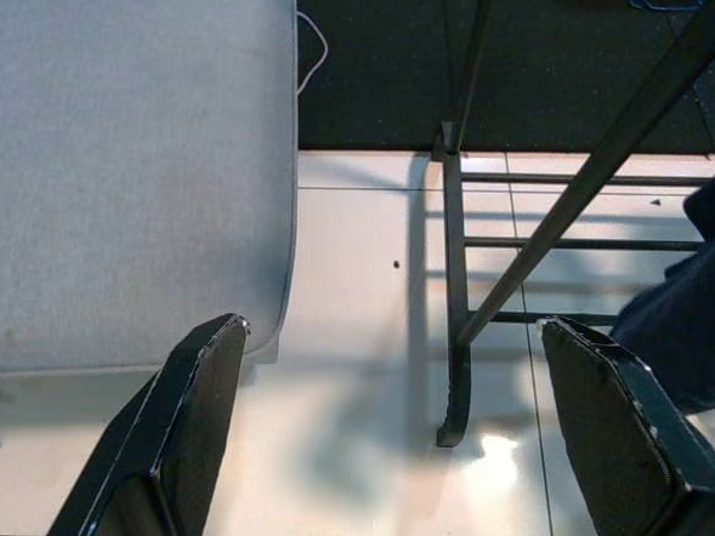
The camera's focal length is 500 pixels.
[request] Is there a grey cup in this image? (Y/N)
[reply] N
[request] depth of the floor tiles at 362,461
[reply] 0.669 m
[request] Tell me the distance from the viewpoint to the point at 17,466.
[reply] 0.660 m
